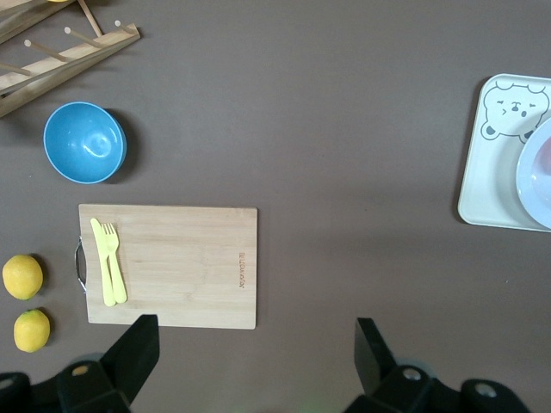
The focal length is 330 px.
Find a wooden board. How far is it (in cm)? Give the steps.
Position in the image: (188, 257)
Edge pixels: (86, 264), (256, 268)
Size in pixels = √((256 - 86)² + (268 - 264)²) = 170 px
True size ≈ 32.3 cm
Depth = focal length · true size / size in pixels = 330 · 32.3 / 170 = 62.7 cm
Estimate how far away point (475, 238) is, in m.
0.625
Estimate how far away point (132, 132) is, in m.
0.599
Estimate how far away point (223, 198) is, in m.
0.617
